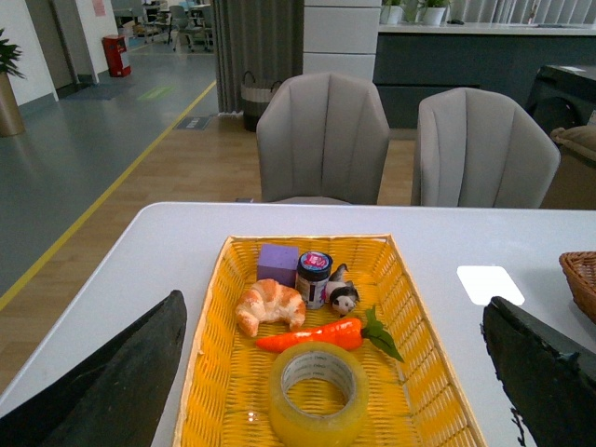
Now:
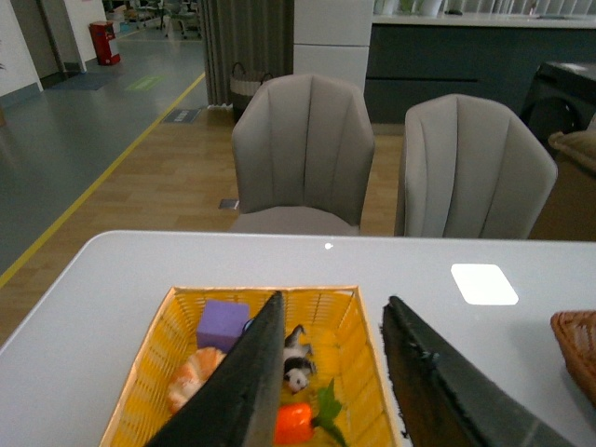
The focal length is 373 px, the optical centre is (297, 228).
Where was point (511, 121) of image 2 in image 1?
[516, 111]
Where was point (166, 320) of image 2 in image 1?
[227, 261]
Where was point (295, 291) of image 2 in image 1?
[336, 238]
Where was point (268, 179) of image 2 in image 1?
[289, 169]
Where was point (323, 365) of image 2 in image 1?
[364, 298]
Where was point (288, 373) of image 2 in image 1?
[337, 299]
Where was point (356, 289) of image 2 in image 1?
[389, 236]
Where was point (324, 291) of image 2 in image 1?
[361, 238]
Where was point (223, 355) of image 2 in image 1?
[280, 284]
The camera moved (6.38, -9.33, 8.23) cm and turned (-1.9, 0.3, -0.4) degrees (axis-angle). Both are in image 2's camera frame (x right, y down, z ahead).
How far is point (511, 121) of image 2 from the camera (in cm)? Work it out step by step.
Same point in image 1: (516, 111)
Lens distortion: small
Without the rotation = (516, 111) rotated by (1.9, -0.3, 0.4) degrees = (517, 99)
Parallax in y = 99 - 121 = -22 px
Pixels from centre = 99 - 228 = -129 px
Depth = (focal length × move down - pixels from centre × move ahead) / parallax = (373 × (-9.33) - (-129) × 8.23) / (-22) = (-3480.09 - (-1061.67)) / (-22) = -2418.42 / (-22) = 109.9 cm
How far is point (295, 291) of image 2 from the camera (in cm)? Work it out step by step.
Same point in image 1: (336, 238)
Lens distortion: small
Without the rotation = (336, 238) rotated by (1.9, -0.3, 0.4) degrees = (334, 226)
Parallax in y = 226 - 291 = -65 px
Pixels from centre = 226 - 228 = -2 px
Depth = (focal length × move down - pixels from centre × move ahead) / parallax = (373 × (-9.33) - (-2) × 8.23) / (-65) = (-3480.09 - (-16.46)) / (-65) = -3463.63 / (-65) = 53.3 cm
